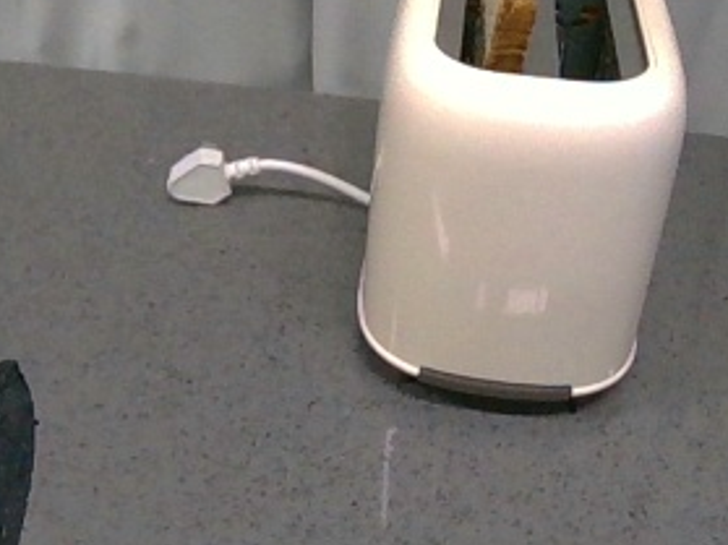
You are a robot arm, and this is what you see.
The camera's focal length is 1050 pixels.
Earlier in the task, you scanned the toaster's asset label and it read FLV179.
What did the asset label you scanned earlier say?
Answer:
The asset label read FLV179.
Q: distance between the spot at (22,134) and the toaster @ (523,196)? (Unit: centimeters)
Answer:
Roughly 39.5 centimetres.
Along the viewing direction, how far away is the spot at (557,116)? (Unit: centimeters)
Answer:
Roughly 40.2 centimetres.
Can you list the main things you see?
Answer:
Toaster, power cord and plug, grey surface, pale curtain
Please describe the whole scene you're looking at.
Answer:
A white toaster stands on a speckled grey surface, with something brown visible in its open top. Its white cord runs out to the left and ends in a plug lying loose on the surface. Pale fabric hangs behind it, and a dark object pokes in at the left edge.
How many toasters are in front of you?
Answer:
There is one toaster.
